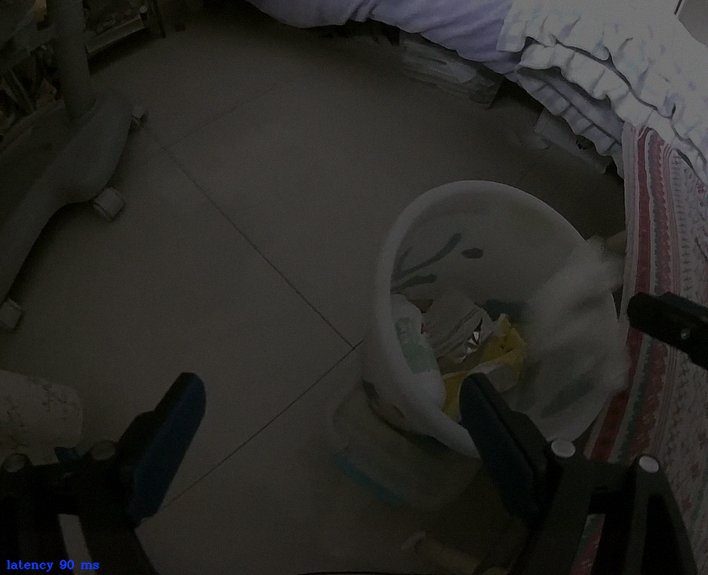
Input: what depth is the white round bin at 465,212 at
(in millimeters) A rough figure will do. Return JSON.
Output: {"value_mm": 245}
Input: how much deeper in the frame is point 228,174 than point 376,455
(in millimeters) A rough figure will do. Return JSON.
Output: {"value_mm": 292}
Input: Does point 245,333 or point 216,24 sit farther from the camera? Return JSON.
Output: {"value": "point 216,24"}
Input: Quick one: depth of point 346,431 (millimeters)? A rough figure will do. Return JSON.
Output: {"value_mm": 320}
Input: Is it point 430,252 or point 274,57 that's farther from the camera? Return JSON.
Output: {"value": "point 274,57"}
